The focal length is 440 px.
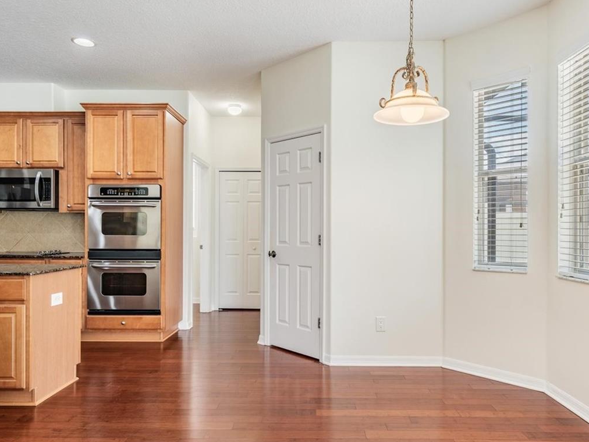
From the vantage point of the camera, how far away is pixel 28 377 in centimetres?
286

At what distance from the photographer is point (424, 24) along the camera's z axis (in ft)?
11.3

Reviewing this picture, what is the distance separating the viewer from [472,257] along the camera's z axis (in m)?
3.45

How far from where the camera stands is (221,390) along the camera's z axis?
3147 mm

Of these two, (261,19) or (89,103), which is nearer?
(261,19)

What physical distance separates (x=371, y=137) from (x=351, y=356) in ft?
6.27

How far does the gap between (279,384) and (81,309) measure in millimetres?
2424

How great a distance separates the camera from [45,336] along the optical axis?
3.05m

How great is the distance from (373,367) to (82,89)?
450cm

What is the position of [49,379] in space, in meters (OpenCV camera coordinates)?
(-1.70, 1.11, 3.10)

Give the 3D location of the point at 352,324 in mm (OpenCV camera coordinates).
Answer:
(510, 906, 3771)

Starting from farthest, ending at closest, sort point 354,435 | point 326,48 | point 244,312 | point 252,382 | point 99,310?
point 244,312 > point 99,310 > point 326,48 > point 252,382 > point 354,435

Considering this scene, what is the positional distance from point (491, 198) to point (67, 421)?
3.32 meters

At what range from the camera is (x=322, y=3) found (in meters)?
3.18

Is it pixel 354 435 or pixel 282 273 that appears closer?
pixel 354 435

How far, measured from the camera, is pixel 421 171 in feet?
12.2

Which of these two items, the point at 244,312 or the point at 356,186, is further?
the point at 244,312

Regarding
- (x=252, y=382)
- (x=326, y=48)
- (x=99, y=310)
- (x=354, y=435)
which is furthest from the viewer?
(x=99, y=310)

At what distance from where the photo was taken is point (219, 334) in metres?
4.88

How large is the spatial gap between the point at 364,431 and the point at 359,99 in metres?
2.64

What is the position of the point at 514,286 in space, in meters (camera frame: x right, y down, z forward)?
(1.66, 0.50, 3.21)

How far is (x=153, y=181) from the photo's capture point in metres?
4.65

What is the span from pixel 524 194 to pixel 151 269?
358 cm
